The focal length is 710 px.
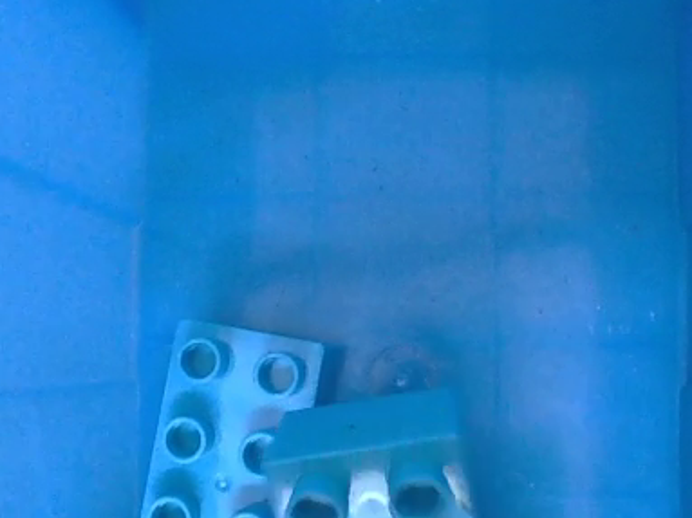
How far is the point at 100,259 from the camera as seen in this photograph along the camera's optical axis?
15.0 centimetres

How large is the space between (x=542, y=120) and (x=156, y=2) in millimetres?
96

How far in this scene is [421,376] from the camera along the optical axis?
0.522 feet

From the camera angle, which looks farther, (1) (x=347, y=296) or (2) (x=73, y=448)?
(1) (x=347, y=296)

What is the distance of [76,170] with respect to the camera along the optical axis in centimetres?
14.3

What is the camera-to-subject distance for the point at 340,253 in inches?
6.52

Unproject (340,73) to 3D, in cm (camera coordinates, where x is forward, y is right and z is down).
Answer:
(17.1, -0.1, -4.4)

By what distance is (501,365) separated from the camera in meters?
0.16

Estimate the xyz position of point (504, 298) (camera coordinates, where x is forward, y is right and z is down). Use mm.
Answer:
(159, 36, 9)

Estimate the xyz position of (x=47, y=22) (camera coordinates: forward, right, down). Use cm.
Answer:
(13.5, -5.4, -4.3)

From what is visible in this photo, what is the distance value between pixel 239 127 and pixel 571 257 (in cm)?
8.4

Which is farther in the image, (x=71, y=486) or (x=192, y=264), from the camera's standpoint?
(x=192, y=264)

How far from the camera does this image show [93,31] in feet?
0.49

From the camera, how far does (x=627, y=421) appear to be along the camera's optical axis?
0.15m

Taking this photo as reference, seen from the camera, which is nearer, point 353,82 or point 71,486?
point 71,486

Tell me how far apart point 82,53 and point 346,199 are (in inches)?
2.44

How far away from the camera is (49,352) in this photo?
5.19 inches

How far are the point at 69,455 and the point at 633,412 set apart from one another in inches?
4.66

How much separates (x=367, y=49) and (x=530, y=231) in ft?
0.19

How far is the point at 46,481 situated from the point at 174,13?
0.364 ft

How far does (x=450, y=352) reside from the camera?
0.521ft
